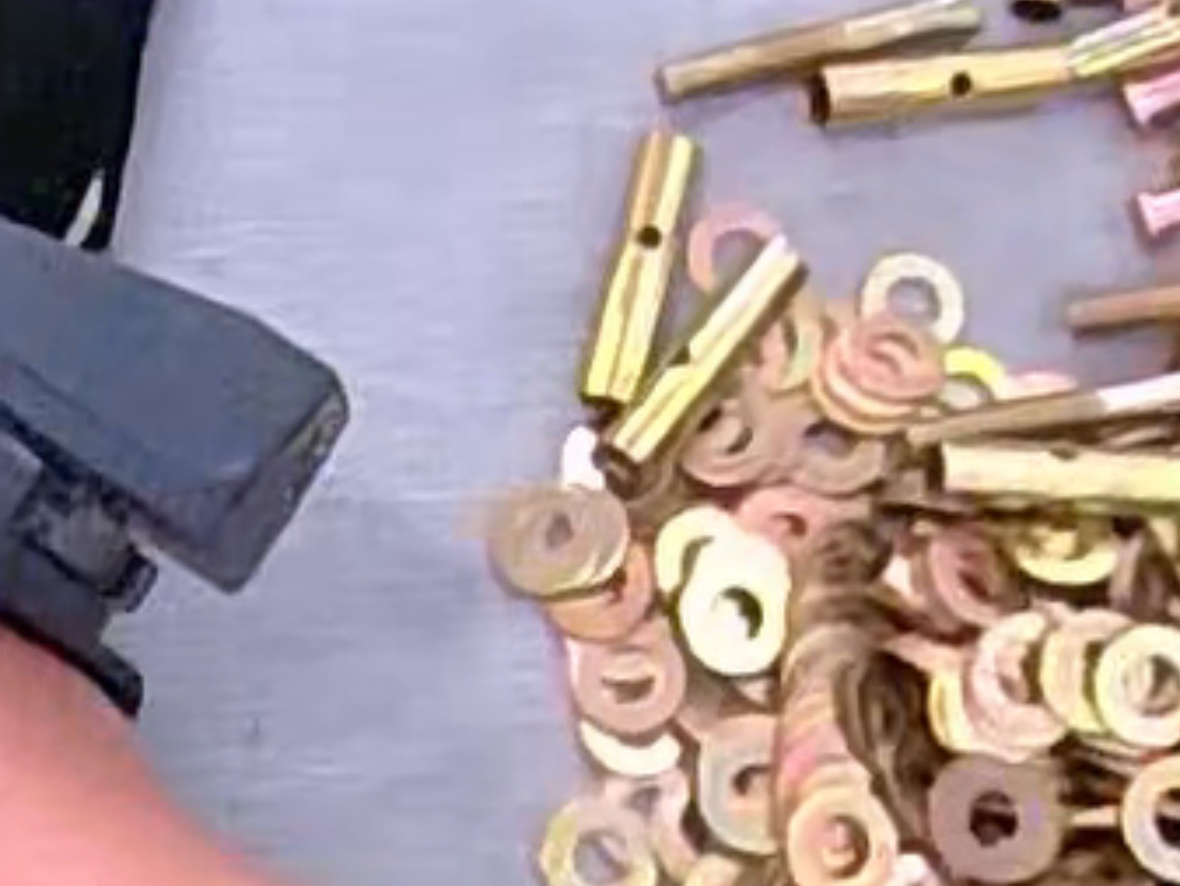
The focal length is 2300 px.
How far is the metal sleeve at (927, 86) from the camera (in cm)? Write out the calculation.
Edge pixels: (812, 101), (1070, 67)
Actual size ≈ 4.1 cm
Apparent size = √((1070 − 812)² + (101 − 67)²) = 260 px
Distance = focal length × actual size / apparent size = 2300 × 4.1 / 260 = 36.3 cm
